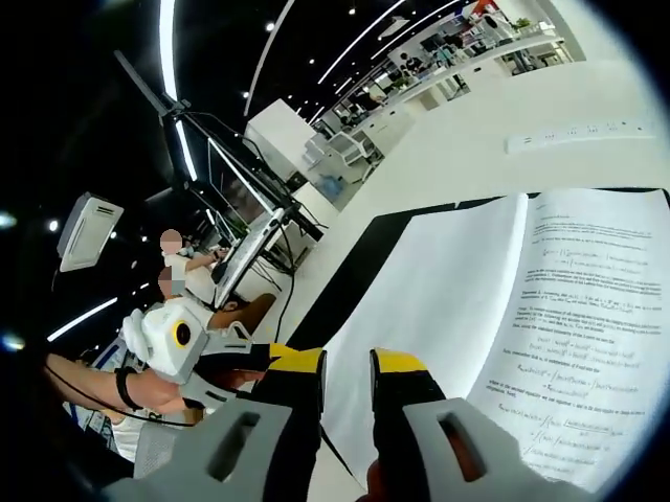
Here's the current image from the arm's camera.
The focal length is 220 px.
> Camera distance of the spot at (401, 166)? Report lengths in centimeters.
54 centimeters
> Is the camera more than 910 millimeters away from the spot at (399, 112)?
yes
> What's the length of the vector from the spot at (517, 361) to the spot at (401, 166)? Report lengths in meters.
0.53 meters
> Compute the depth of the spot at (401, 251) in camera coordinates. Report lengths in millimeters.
297 millimeters
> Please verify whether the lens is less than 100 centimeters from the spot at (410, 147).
yes
